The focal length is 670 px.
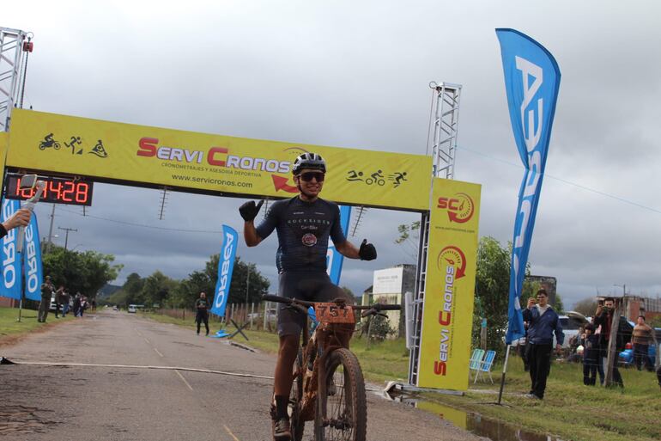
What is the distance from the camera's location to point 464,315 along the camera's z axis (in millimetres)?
13312

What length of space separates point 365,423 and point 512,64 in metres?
8.51

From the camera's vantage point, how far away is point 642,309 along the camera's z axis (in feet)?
97.3

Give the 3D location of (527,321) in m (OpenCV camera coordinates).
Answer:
(3.83, 1.96, 13.08)

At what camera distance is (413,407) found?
10555mm

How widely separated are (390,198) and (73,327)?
71.9ft

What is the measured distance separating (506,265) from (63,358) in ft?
51.9

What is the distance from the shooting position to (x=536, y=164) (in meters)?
10.8

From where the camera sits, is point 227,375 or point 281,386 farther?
point 227,375

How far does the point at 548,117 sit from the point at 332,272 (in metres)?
8.80

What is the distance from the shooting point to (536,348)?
496 inches

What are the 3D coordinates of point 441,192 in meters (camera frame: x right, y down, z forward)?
(2.18, -0.56, 13.19)

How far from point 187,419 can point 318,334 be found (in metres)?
3.02

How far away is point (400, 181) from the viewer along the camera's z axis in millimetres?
12977

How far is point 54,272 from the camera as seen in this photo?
79.6m

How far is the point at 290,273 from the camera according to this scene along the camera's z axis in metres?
5.27

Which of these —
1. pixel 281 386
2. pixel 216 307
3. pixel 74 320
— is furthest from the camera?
pixel 74 320

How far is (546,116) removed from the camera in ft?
35.4

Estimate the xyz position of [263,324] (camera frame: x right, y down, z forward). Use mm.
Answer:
(-4510, 6952, 44969)

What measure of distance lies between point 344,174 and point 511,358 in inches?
400

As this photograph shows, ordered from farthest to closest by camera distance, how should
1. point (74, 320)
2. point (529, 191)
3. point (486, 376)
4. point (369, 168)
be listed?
1. point (74, 320)
2. point (486, 376)
3. point (369, 168)
4. point (529, 191)

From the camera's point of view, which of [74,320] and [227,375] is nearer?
[227,375]

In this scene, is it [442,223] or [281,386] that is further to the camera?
[442,223]
